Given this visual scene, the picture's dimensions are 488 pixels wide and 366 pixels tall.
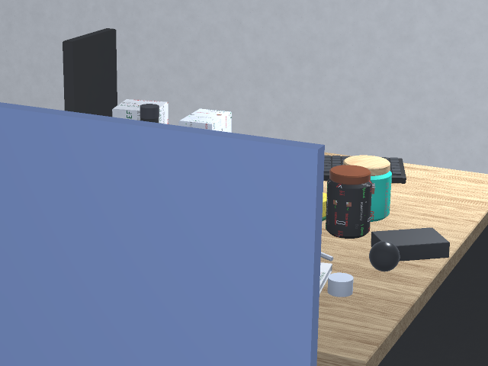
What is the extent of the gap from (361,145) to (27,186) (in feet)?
13.608

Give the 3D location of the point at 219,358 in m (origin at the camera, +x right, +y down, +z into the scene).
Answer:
(-0.027, 0.196, 1.316)

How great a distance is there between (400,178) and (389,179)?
222 millimetres

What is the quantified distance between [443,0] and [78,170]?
3.974 m

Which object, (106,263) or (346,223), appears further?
(346,223)

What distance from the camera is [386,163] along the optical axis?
6.624 ft

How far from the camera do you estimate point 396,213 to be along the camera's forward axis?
6.780 feet

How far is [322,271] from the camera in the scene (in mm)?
1765

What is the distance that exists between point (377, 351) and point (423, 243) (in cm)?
34.2

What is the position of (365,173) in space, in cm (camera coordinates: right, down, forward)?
(19.8, -1.6, 192.4)

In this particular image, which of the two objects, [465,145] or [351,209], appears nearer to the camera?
[351,209]

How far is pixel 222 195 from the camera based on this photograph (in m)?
1.259

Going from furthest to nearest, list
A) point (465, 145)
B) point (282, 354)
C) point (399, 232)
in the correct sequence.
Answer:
point (465, 145)
point (399, 232)
point (282, 354)

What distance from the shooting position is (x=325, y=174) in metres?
2.242

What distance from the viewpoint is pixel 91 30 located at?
232.79 inches

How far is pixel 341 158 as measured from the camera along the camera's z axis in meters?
2.341

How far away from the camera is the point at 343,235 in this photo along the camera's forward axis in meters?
1.935
